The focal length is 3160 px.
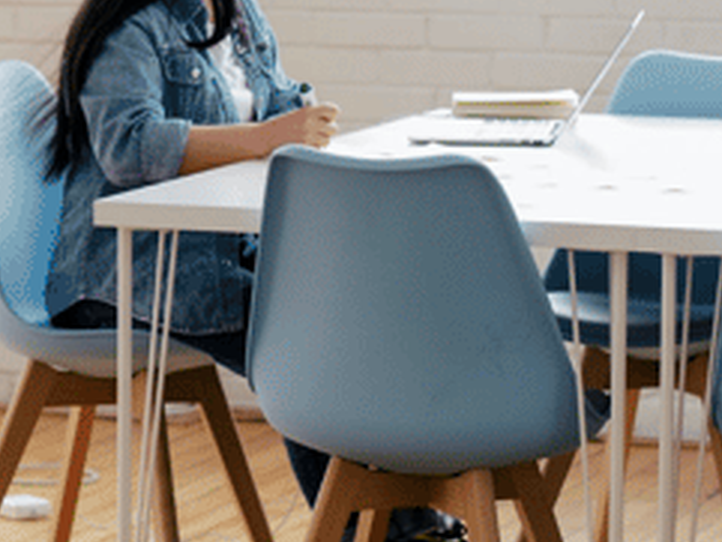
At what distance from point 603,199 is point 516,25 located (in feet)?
7.67

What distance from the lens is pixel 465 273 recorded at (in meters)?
3.61

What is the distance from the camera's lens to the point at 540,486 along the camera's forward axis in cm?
381

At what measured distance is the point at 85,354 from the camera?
4.46 meters

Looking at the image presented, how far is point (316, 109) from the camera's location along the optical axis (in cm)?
434

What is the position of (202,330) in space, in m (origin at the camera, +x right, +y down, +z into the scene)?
(-0.22, 0.08, 4.35)

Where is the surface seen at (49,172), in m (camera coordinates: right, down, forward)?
(-0.44, -0.14, 4.44)

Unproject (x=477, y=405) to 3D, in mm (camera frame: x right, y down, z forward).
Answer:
(133, 155, 3674)

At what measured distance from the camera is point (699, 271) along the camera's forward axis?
512cm

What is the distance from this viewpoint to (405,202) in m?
3.60

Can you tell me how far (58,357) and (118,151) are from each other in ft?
1.19

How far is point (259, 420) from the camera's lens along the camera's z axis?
6.33m

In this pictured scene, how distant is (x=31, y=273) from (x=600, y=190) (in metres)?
1.01

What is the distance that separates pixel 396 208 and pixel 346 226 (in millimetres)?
74

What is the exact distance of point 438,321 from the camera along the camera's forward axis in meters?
3.64

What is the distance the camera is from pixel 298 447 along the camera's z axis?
448cm

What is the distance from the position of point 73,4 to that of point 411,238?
278 centimetres
